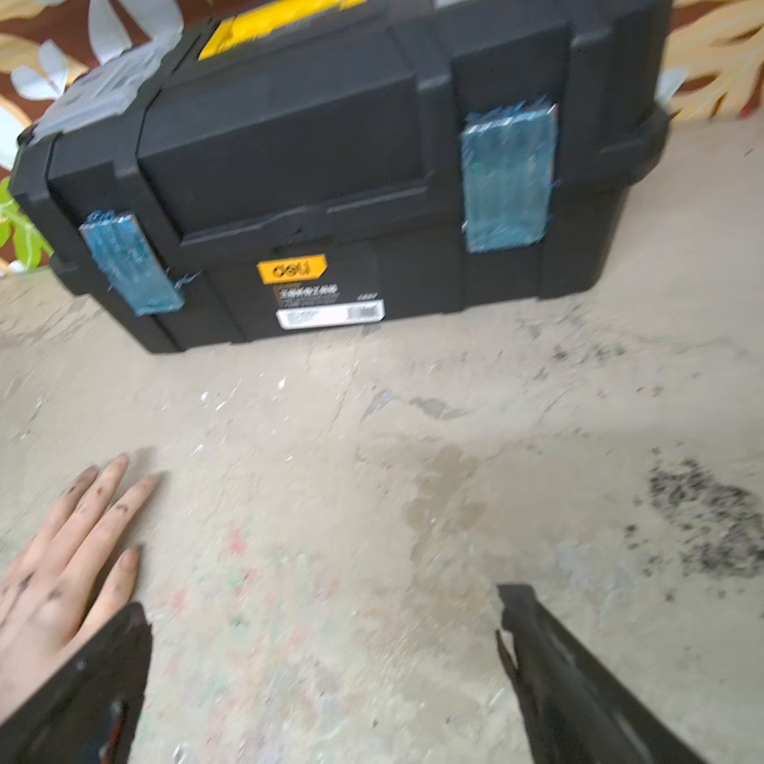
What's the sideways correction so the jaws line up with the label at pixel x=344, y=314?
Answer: Just about 1.2 cm to the right.
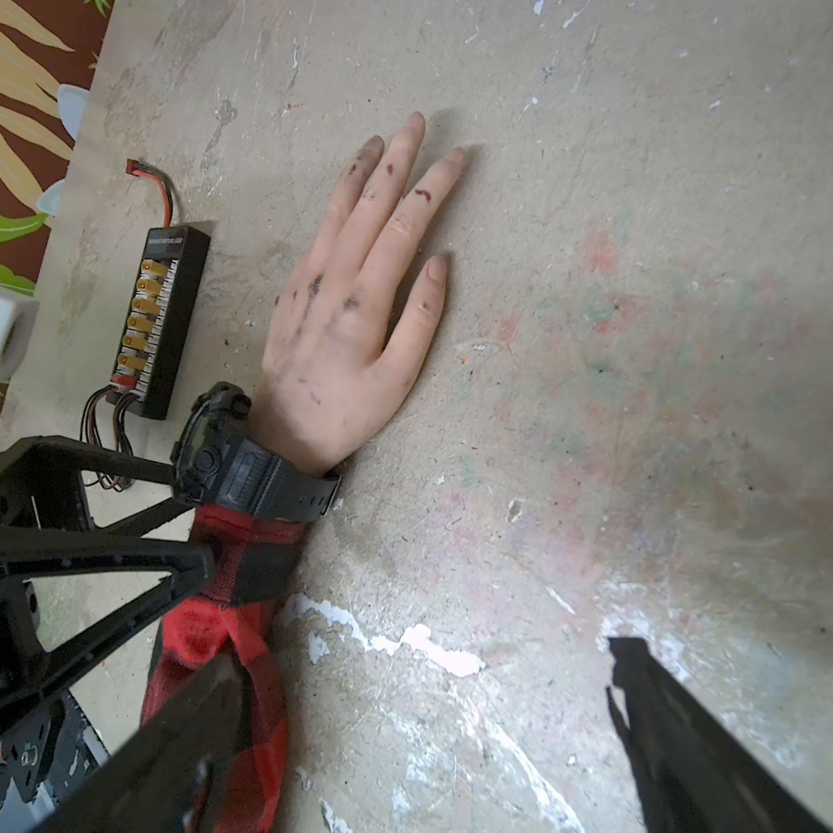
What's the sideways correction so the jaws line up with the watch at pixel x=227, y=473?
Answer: Just about 8.6 cm to the left.
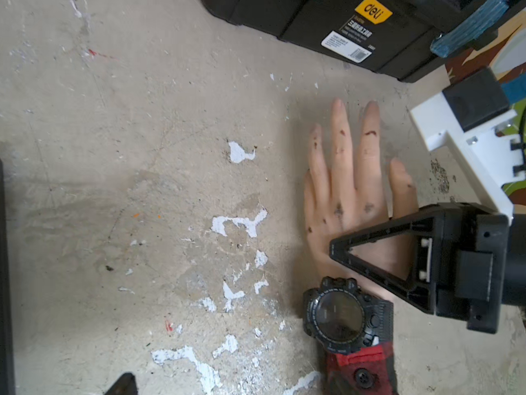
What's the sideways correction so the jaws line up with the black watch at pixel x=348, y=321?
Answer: Just about 8.9 cm to the right.
